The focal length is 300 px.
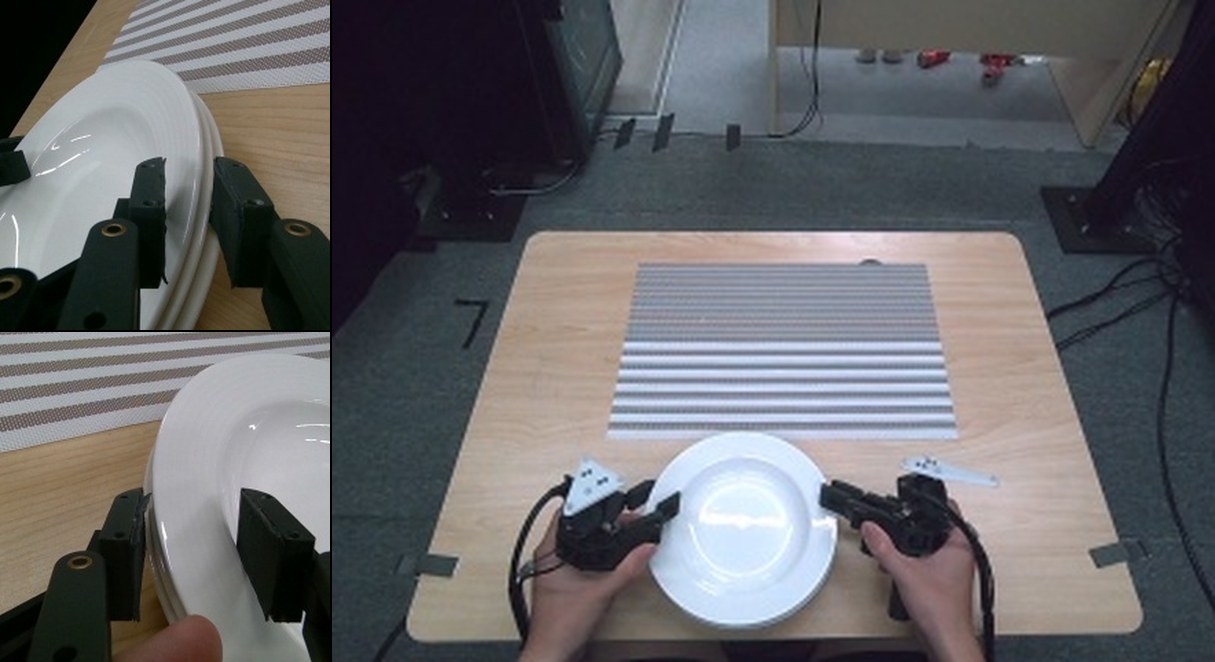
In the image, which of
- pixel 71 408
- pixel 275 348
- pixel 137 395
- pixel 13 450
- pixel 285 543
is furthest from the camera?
pixel 275 348

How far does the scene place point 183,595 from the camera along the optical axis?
0.079m

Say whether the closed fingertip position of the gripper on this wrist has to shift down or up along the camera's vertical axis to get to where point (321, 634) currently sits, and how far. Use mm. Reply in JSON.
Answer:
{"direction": "down", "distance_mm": 24}

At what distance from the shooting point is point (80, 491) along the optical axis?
15.5cm

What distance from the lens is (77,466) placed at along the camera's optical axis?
162 mm

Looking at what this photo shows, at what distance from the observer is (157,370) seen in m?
0.226

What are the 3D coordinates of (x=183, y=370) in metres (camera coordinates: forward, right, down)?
(0.235, 0.015, -0.100)

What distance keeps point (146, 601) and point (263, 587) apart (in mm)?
62

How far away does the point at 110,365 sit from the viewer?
0.216 m

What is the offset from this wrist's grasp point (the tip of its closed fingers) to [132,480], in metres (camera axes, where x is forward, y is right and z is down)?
(0.053, -0.029, -0.016)

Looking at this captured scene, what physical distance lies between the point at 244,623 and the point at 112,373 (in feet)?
0.619

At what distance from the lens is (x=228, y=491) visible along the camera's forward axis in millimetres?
115

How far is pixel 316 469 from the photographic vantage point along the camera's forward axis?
6.57 inches

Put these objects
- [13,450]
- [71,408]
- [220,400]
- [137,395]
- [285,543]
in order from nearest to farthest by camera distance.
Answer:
[285,543] → [220,400] → [13,450] → [71,408] → [137,395]

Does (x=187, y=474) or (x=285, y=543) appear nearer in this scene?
(x=285, y=543)

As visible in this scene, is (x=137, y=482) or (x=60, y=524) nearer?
(x=60, y=524)

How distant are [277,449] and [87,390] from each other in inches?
4.94

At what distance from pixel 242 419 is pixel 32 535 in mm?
108

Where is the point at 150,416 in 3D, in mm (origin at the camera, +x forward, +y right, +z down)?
(197, -10, -53)

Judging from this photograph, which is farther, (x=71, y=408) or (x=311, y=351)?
(x=311, y=351)

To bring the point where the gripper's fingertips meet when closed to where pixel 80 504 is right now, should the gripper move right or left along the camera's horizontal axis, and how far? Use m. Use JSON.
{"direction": "left", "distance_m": 0.053}

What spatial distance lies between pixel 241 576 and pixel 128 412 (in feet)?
0.461

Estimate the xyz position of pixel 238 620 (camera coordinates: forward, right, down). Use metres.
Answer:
(0.080, 0.020, 0.033)

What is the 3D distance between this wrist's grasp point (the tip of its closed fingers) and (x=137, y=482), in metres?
0.061

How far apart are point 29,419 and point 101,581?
14.2 centimetres

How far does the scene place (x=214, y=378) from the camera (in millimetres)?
134

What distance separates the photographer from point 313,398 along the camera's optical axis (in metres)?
0.162
